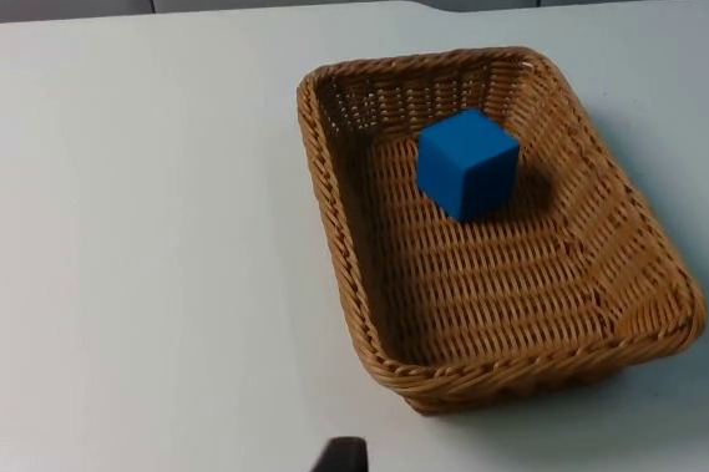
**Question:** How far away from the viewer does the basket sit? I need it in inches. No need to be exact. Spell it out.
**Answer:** Twenty inches.

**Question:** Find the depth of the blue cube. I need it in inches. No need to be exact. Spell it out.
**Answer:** Twenty inches.

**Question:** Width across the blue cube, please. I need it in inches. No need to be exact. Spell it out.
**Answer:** Three inches.

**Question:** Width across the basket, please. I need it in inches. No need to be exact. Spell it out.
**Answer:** Eight inches.

